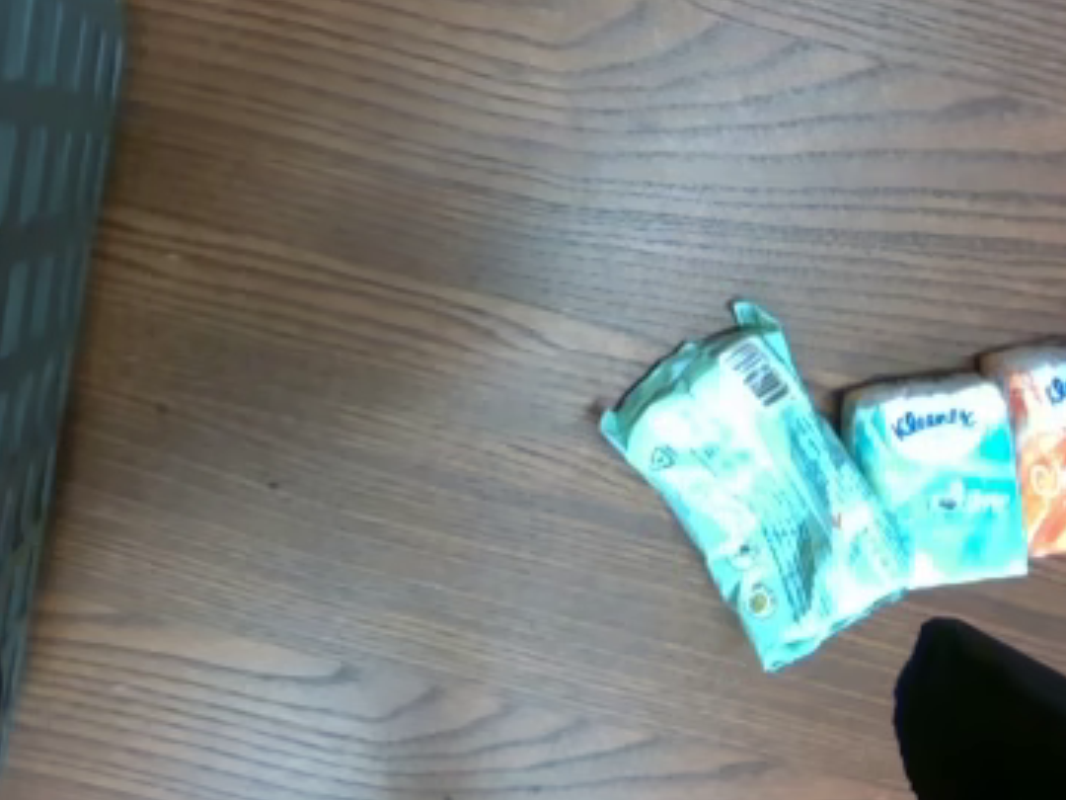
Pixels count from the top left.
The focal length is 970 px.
Question: What does the teal foil packet near (715,425) measure across? (Unit: inches) Just the number.
Answer: 2.6

Question: Please estimate the real-world length of the teal foil packet near (715,425), taking its longest visible dimension. (Unit: inches) Just the number.
Answer: 4.6

